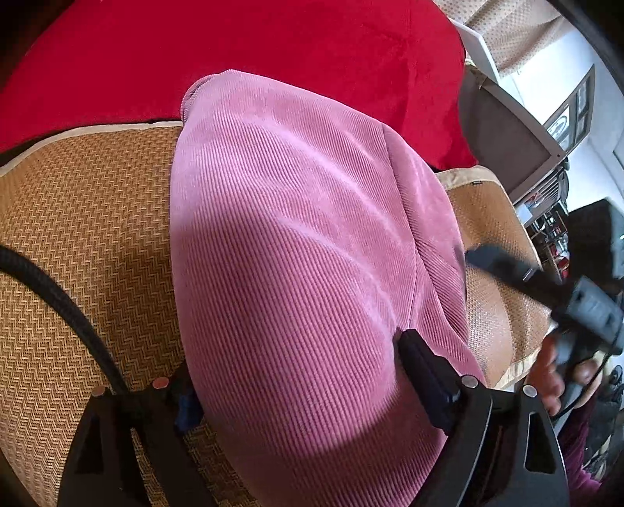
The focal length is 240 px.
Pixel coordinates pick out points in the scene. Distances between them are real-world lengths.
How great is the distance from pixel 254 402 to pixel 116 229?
0.578ft

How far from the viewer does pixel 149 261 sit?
14.7 centimetres

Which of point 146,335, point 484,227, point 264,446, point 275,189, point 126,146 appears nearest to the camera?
point 264,446

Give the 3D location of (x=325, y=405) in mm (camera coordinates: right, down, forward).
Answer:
(4, 42, 64)

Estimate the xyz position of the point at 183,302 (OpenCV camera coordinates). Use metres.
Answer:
(-0.045, 0.012, 0.075)

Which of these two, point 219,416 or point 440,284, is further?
point 440,284

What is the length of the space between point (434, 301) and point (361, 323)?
7.3cm

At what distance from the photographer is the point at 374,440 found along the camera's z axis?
0.217 ft

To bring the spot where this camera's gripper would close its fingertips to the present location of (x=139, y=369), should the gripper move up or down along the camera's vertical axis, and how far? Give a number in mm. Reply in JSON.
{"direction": "down", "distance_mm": 27}

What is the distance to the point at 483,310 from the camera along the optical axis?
339 millimetres

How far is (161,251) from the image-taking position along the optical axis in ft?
0.509

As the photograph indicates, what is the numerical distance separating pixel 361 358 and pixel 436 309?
0.075 metres

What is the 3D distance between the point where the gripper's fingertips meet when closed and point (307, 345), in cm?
6.3

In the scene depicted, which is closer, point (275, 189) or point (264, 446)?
point (264, 446)

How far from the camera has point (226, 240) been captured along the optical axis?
7.5 centimetres

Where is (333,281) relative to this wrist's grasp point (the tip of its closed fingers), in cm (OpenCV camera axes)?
(0.8, -3.0, -5.1)

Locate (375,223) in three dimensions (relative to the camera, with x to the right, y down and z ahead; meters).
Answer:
(0.033, -0.023, 0.120)

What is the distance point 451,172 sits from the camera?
0.537 meters

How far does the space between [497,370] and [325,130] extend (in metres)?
0.441

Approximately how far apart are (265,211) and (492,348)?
16.81 inches

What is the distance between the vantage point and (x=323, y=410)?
6.4cm

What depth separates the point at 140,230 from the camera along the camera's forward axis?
0.154 m

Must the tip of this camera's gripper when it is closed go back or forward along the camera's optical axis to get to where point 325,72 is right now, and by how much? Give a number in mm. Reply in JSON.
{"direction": "forward", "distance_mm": 174}

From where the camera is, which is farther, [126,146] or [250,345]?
[126,146]

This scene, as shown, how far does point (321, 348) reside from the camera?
0.229 ft

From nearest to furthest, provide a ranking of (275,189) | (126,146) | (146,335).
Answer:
(275,189)
(146,335)
(126,146)

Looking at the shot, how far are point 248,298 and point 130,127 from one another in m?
0.317
